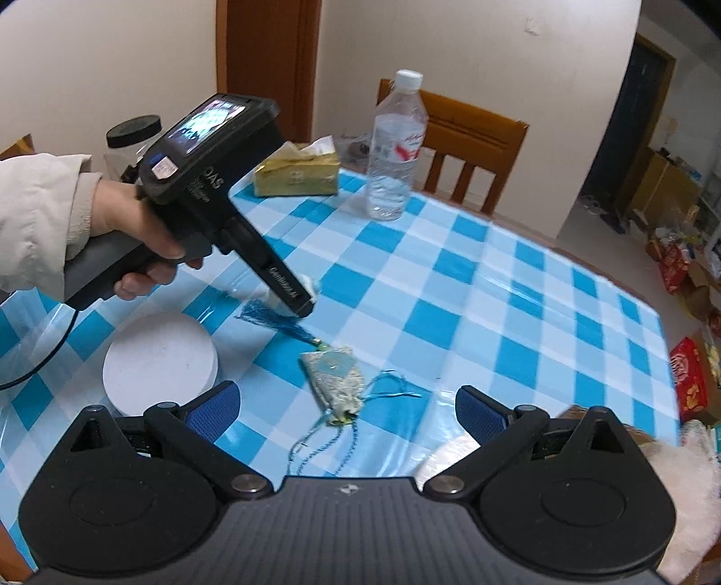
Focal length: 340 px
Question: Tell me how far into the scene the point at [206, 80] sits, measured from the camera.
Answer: 111.3 cm.

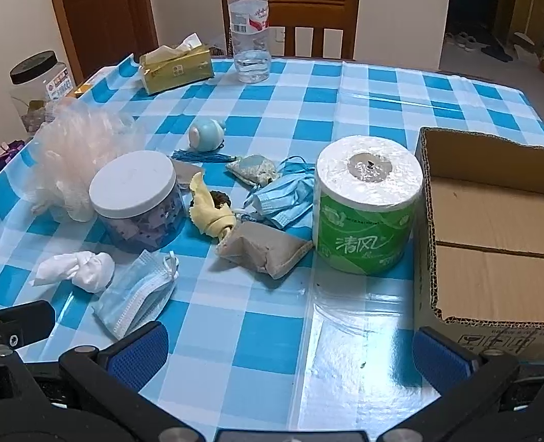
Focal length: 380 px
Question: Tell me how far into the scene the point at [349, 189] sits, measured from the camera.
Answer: 31.6 cm.

